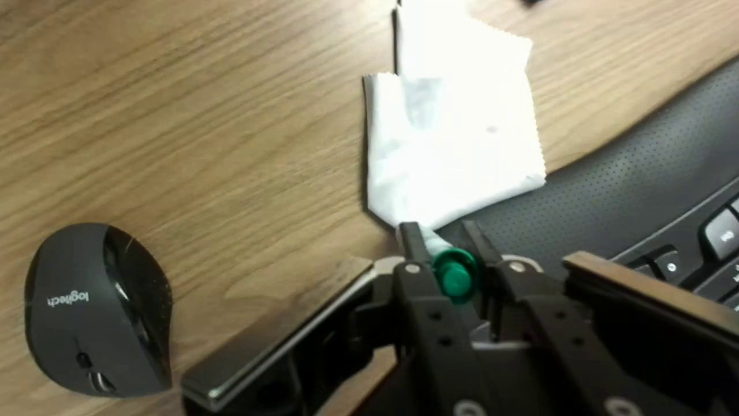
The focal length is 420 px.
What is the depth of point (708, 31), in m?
0.27
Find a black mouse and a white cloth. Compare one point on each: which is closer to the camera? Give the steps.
Black mouse: at (94, 312), depth ≈ 21.3 cm
White cloth: at (461, 127), depth ≈ 25.4 cm
Depths: 21.3 < 25.4
Closer: black mouse
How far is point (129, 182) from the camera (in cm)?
23.9
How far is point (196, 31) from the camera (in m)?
0.23
